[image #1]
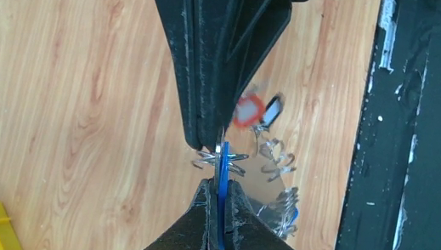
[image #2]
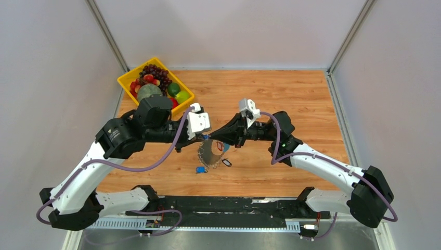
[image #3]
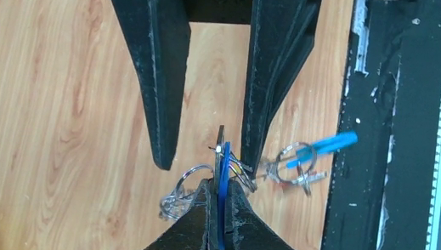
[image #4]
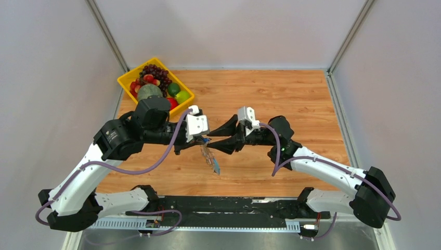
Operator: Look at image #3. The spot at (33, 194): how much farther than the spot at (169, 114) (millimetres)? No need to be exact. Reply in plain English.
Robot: It's 362 millimeters farther away.
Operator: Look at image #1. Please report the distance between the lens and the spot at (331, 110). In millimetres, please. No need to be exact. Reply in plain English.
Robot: That's 468 millimeters.
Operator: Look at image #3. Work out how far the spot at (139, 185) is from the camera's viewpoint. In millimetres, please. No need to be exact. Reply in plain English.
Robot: It's 495 millimeters away.
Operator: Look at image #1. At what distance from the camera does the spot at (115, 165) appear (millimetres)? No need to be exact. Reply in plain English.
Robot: Approximately 508 millimeters.
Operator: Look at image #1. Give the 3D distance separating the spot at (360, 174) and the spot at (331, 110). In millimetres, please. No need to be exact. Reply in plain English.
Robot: Just about 87 millimeters.
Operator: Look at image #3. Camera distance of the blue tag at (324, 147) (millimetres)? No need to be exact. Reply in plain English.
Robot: Close to 464 millimeters.
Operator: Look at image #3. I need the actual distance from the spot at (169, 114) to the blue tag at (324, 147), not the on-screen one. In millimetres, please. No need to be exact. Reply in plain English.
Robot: Estimated: 347 millimeters.
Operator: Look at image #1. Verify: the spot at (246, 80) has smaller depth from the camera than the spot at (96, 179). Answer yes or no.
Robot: yes
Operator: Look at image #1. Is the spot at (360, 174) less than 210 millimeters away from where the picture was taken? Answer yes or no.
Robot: no
